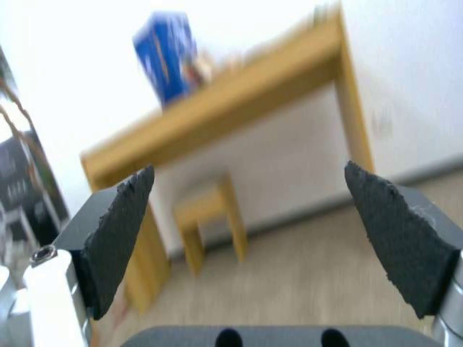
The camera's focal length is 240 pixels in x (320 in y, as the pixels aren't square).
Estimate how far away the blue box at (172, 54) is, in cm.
118.3
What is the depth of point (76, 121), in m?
1.852
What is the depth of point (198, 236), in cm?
167.3
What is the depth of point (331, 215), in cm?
143.0
